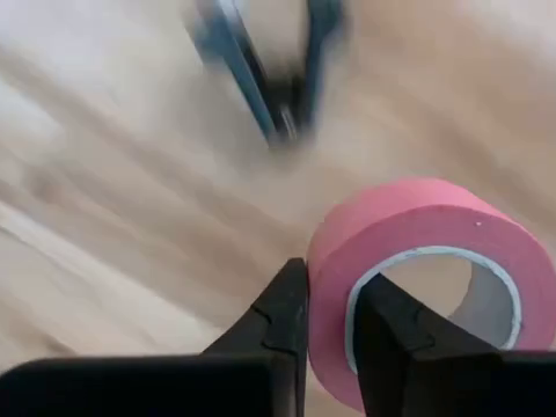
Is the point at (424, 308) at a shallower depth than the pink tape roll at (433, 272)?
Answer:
yes
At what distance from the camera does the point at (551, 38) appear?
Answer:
Its depth is about 14.1 centimetres.
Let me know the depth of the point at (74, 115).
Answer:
About 15.9 centimetres.
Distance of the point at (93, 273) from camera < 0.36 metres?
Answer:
yes
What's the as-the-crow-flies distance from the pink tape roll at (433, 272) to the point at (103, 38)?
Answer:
16.7 centimetres
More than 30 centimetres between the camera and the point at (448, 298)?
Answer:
no
